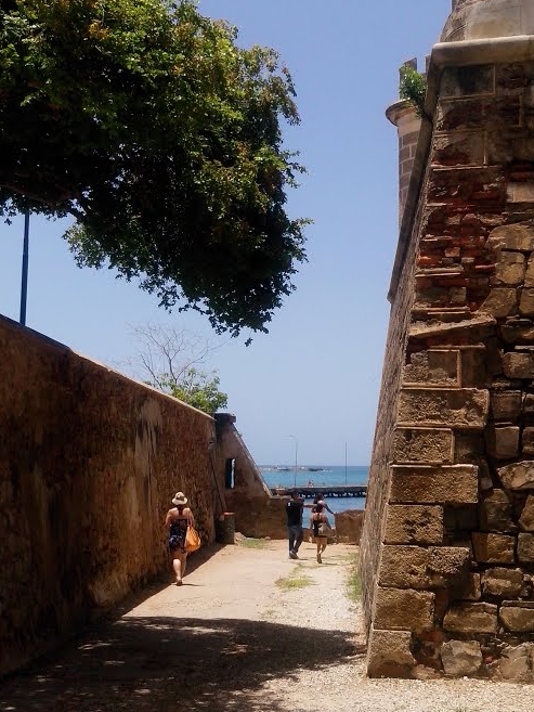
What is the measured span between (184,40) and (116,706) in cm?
491

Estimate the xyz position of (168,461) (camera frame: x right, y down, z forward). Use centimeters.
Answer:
(-160, 170, 1762)

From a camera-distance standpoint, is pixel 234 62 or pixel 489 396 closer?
pixel 489 396

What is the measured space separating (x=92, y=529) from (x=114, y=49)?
5802 millimetres

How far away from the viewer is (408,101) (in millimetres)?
16285

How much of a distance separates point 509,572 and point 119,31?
476 centimetres

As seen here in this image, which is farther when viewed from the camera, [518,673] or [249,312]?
[249,312]

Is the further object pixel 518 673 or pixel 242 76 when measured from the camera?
pixel 242 76

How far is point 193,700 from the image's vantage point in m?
7.56

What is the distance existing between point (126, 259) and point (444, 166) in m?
4.29

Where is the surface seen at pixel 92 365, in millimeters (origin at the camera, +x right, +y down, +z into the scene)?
(-1906, 103, 11831)

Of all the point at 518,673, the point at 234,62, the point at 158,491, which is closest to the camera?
the point at 518,673

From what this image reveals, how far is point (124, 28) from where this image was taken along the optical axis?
7.97m

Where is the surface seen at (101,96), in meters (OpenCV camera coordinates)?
(-1.23, -1.92, 7.91)

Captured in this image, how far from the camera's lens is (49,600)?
32.3ft

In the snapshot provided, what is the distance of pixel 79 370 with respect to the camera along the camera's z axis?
37.0ft

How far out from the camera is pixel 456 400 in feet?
24.9

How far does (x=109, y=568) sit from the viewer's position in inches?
499

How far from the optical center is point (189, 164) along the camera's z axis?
9.51m

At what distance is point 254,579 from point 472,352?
9678 mm

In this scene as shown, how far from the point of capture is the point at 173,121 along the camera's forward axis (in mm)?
8159

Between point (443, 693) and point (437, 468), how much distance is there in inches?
57.6

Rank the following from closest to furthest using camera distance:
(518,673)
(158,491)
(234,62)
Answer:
(518,673)
(234,62)
(158,491)
